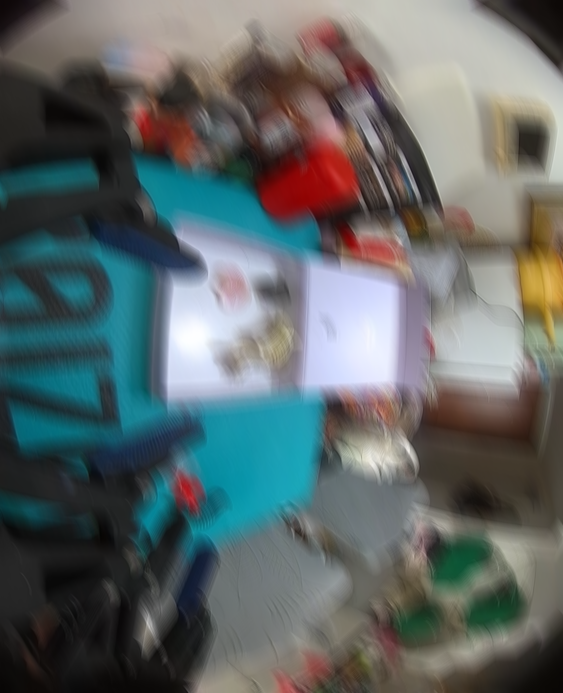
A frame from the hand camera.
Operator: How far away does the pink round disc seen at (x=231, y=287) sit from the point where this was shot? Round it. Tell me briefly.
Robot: 38 cm.
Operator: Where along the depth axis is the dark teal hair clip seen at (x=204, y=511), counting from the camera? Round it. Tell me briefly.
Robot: 36 cm from the camera.
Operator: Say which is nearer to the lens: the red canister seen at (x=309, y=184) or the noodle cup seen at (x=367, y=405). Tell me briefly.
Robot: The red canister, it seems.
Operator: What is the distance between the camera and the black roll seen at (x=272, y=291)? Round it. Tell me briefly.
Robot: Somewhere near 40 cm.
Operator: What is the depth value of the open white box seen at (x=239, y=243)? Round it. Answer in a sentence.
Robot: The depth is 36 cm.
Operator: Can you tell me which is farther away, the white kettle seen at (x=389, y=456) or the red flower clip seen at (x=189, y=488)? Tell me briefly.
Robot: The white kettle.
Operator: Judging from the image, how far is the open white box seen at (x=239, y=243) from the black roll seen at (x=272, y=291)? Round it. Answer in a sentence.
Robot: My estimate is 9 cm.
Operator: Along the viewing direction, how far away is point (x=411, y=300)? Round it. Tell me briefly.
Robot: 46 cm.
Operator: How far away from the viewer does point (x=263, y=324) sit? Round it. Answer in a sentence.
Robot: Point (x=263, y=324) sits about 44 cm away.
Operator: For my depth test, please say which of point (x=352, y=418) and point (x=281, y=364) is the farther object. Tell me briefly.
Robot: Point (x=352, y=418).
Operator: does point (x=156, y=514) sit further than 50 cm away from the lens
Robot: no
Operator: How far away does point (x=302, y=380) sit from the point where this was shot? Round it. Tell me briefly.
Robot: About 42 cm from the camera.
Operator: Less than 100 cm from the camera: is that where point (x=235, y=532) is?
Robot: yes
